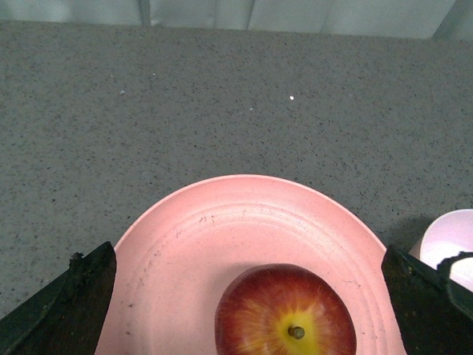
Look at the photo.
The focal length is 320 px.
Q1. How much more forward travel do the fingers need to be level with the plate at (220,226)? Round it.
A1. The plate at (220,226): 5 inches.

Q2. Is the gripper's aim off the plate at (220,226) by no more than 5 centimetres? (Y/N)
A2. N

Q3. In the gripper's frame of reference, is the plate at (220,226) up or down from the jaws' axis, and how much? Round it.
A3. It's 3 inches down.

